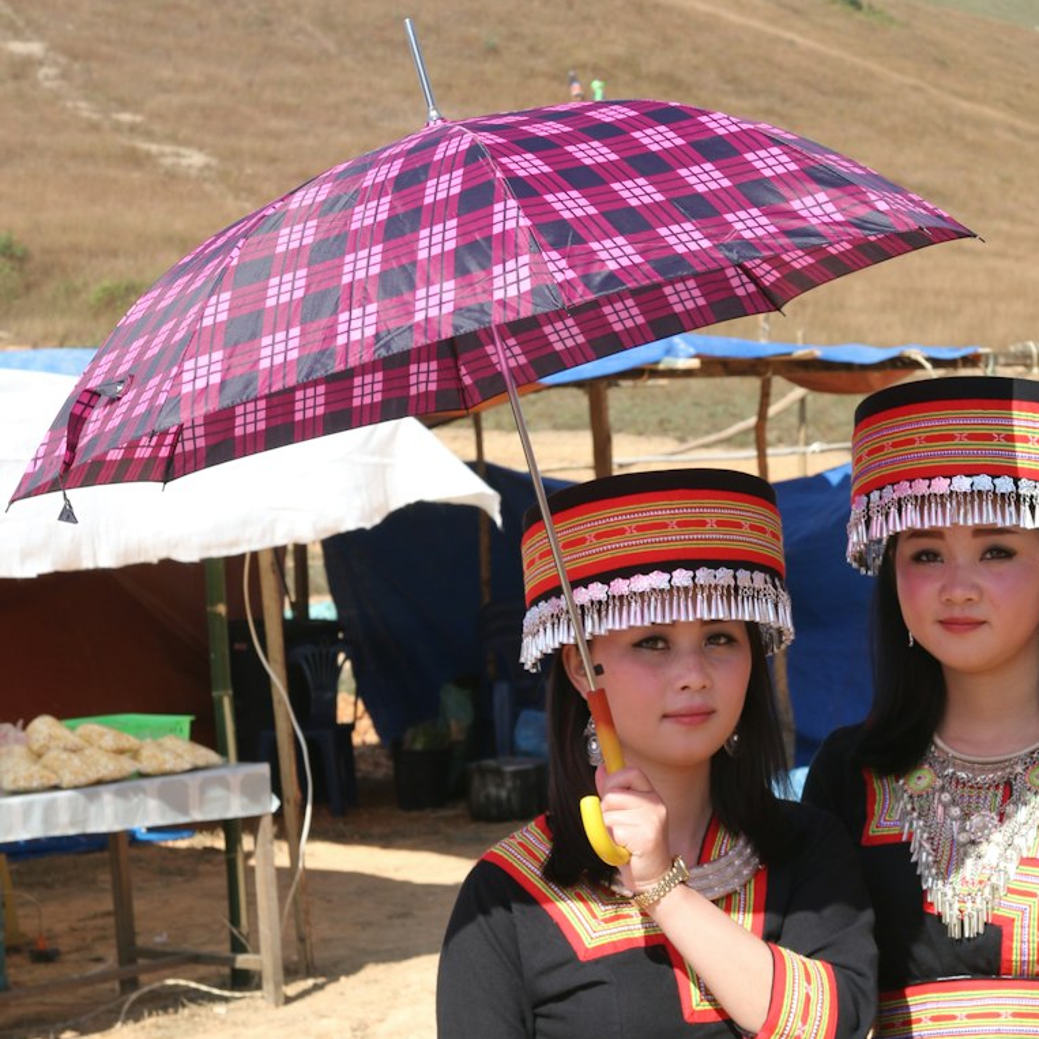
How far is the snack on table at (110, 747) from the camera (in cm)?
691.4
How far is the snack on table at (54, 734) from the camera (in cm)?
685.5
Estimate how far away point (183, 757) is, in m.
6.94
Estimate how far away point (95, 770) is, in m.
6.62
